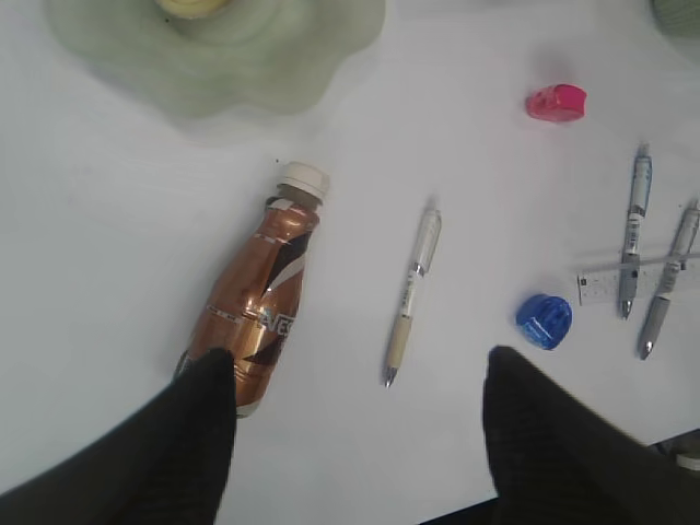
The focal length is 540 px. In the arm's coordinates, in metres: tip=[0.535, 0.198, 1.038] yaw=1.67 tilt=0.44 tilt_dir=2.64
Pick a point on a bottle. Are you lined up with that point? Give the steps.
Bottle: at (256, 302)
Where the gripper would land: (264, 293)
Offset right in the picture ≈ -0.004 m
Offset up in the picture ≈ -0.005 m
Picture right, in the arm's axes = (cos(yaw), sin(yaw)) = (cos(1.67), sin(1.67)) = (-0.099, 0.995)
Picture up, in the arm's axes = (-sin(yaw), cos(yaw)) = (-0.995, -0.099)
Move = offset right * picture right + offset up * picture up = -0.004 * (-0.099, 0.995) + (-0.005) * (-0.995, -0.099) = (0.005, -0.003) m
Goal = tip + move = (0.535, 0.198) + (0.005, -0.003) = (0.540, 0.195) m
Length of the move = sqrt(0.005^2 + (-0.003)^2) = 0.006 m
Lined up (within 0.02 m)? 0.006 < 0.02, so yes
